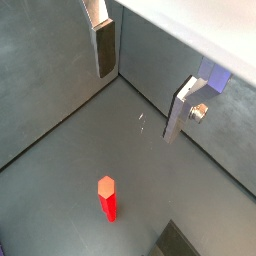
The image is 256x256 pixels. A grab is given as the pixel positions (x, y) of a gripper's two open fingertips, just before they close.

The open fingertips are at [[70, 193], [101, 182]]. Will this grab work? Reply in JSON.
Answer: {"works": false, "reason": "finger_hits_object"}

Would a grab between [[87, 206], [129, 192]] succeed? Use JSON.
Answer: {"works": true}

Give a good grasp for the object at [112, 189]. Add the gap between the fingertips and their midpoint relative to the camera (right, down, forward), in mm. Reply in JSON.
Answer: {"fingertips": [[92, 203], [123, 193]], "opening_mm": 43, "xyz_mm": [-23, 72, 216]}

